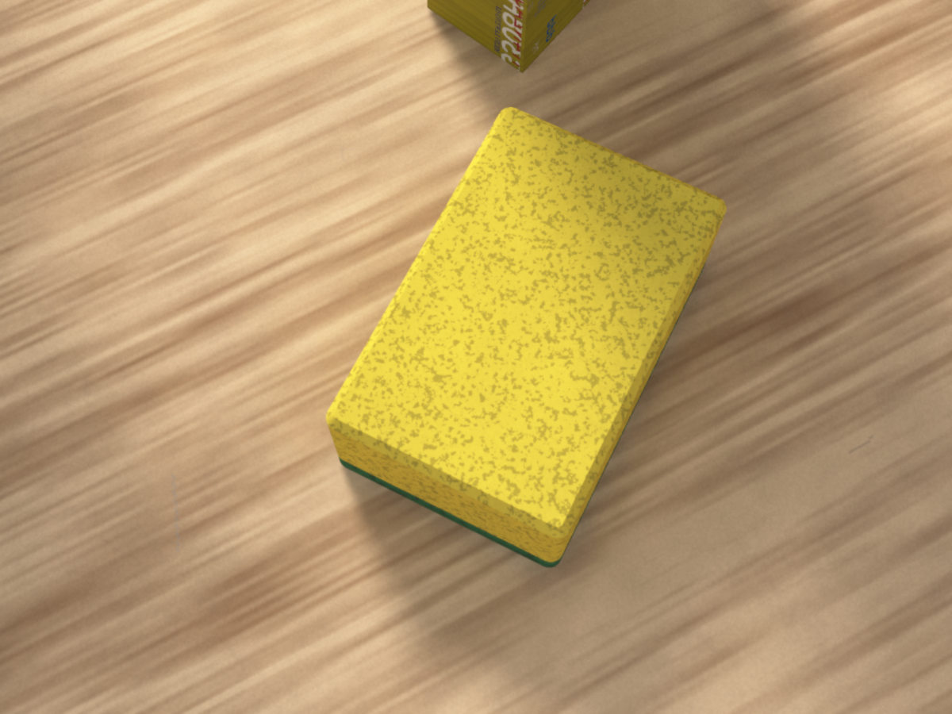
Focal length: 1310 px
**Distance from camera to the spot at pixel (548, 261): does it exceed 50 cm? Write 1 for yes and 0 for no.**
0

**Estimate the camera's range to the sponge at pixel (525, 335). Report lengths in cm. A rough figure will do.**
Approx. 31 cm.

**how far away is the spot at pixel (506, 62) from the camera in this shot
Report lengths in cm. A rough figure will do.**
Approx. 38 cm.

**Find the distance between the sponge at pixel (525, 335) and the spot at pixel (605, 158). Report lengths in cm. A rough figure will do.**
Approx. 5 cm.

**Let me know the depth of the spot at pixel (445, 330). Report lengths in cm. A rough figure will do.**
Approx. 31 cm.

